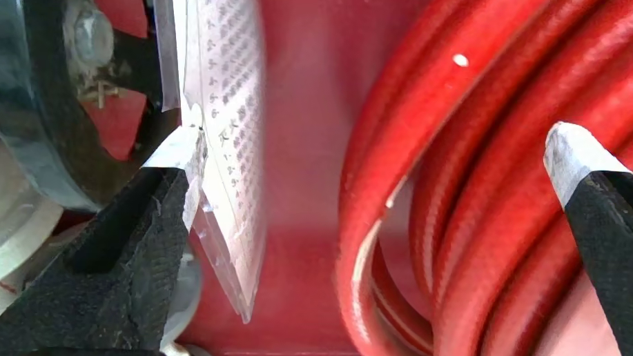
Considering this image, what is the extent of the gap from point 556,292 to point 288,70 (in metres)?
0.174

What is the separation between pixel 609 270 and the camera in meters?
0.089

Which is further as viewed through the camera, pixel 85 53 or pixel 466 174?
pixel 466 174

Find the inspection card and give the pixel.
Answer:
(222,77)

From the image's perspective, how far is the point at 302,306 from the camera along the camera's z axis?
45.2 cm

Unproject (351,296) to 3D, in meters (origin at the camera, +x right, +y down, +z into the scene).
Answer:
(0.017, 0.056, 0.213)

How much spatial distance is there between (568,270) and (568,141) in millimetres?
57

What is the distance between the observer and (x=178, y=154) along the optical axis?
0.105 meters

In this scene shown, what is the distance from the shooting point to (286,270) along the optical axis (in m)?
0.404

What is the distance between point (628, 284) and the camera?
83 millimetres

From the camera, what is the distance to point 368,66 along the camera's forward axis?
0.813 ft

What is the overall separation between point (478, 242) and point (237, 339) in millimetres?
402

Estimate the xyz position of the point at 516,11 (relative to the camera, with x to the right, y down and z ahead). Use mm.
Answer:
(62, -51, 131)

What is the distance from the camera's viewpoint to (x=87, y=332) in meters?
0.067

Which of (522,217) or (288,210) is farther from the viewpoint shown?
(288,210)

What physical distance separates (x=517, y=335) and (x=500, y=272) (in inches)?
1.07

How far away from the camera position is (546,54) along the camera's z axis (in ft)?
0.518

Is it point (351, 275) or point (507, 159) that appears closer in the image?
point (507, 159)
